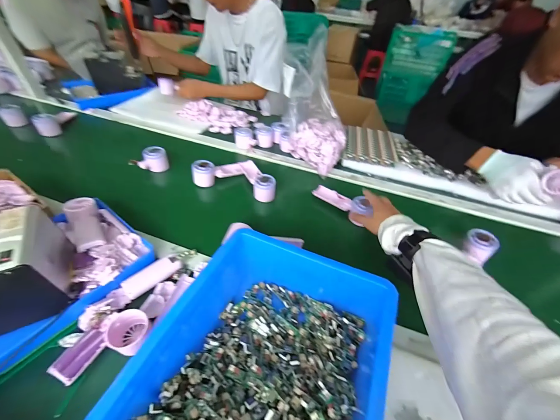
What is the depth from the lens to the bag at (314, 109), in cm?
76.6
